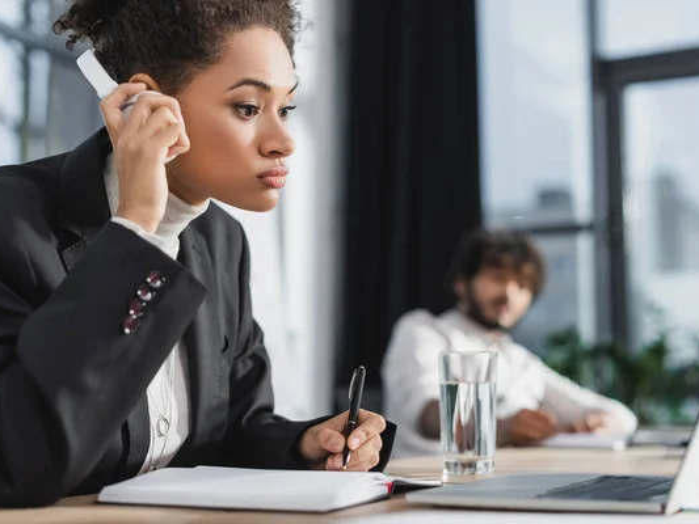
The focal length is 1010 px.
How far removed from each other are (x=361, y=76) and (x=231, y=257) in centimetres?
359

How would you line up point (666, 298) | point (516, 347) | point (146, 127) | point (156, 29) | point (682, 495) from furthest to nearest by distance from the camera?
point (666, 298)
point (516, 347)
point (156, 29)
point (146, 127)
point (682, 495)

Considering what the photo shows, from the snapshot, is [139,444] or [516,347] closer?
[139,444]

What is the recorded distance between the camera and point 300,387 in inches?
185

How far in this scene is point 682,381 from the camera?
14.3 feet

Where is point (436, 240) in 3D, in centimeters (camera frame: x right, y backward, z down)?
(41, -478, -10)

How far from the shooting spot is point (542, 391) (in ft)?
11.1

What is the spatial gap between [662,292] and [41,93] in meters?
2.84

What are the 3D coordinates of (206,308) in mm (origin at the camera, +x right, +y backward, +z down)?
(-205, -1444, 67)

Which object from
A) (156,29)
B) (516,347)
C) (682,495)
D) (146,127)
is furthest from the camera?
(516,347)

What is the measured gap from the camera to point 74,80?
3.35m

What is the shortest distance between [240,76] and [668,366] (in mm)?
3521

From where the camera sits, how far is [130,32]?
143 centimetres

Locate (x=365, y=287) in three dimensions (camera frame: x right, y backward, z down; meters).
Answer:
(0.08, -4.96, 0.13)

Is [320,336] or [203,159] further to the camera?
[320,336]

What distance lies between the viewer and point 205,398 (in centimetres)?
139

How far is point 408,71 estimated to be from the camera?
16.1ft

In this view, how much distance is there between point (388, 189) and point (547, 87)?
91 centimetres

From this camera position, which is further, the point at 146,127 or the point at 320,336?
the point at 320,336

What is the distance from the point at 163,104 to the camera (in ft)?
3.95

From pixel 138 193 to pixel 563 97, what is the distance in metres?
3.92

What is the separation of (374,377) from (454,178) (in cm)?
105

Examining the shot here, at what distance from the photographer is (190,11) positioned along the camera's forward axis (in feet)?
4.61
